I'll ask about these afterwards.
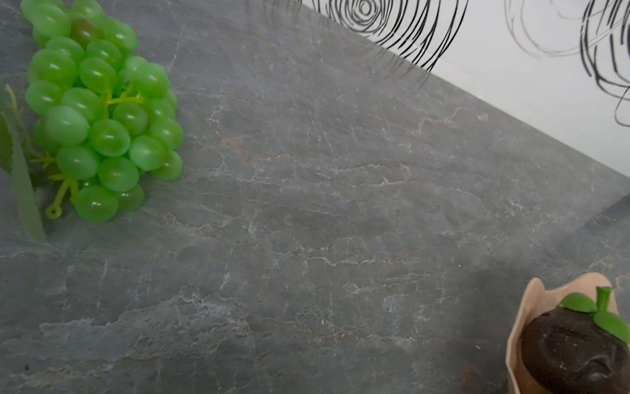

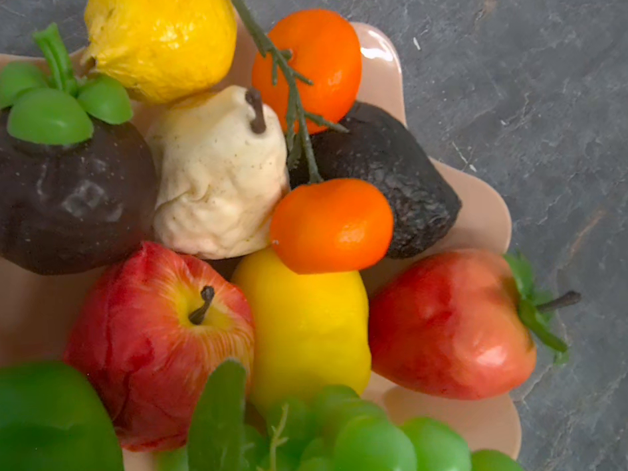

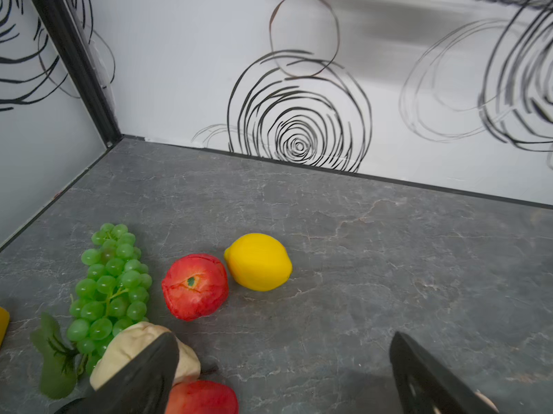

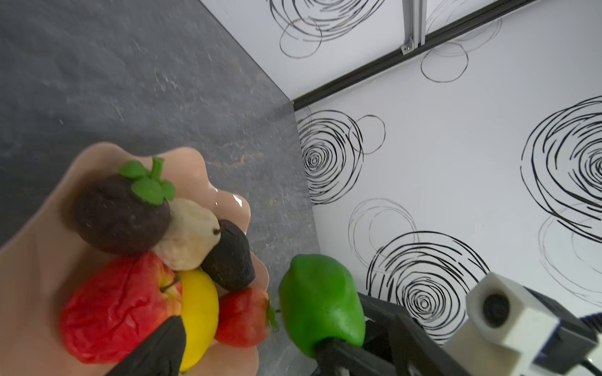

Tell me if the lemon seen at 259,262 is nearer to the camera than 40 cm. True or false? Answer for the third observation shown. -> True
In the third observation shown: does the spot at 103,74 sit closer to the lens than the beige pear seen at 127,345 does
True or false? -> False
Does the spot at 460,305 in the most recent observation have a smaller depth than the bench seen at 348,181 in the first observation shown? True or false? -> False
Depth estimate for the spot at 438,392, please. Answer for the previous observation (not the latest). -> 6.3 cm
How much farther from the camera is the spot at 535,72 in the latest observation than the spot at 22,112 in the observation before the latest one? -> 25.2 cm
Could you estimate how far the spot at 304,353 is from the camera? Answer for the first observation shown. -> 20.1 cm
